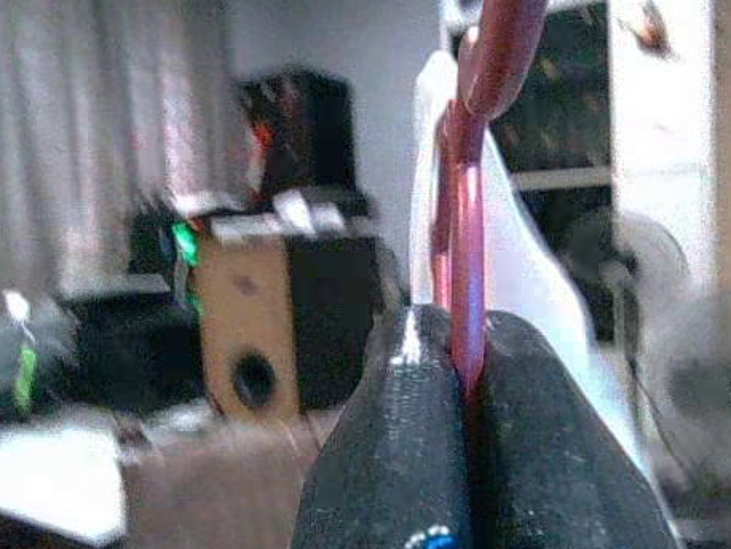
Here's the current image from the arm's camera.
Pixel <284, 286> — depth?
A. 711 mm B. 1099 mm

B. 1099 mm

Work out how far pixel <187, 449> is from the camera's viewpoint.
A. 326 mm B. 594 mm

B. 594 mm

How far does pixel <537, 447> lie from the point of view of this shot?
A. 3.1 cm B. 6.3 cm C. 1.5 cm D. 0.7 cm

B. 6.3 cm

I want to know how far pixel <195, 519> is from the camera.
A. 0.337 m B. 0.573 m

B. 0.573 m

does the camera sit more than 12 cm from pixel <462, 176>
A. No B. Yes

A. No

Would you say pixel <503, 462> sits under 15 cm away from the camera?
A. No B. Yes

B. Yes

